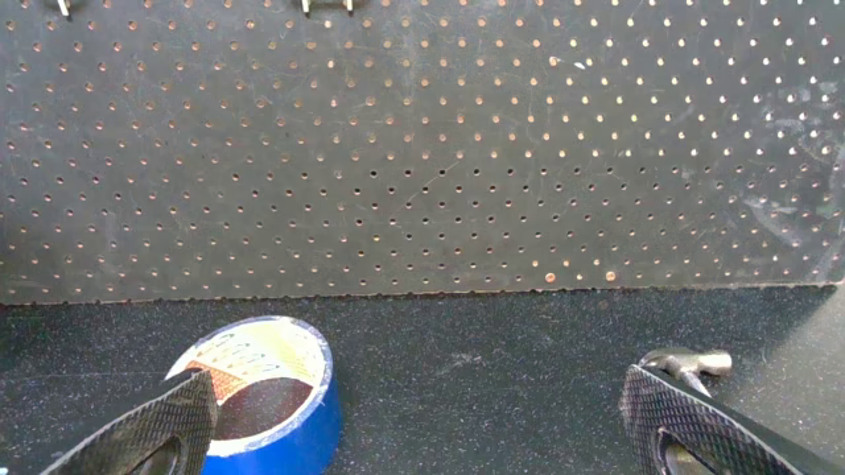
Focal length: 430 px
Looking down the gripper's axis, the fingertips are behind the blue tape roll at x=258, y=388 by 12.8cm.
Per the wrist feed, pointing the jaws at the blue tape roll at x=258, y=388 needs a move down.
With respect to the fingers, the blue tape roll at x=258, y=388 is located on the left.
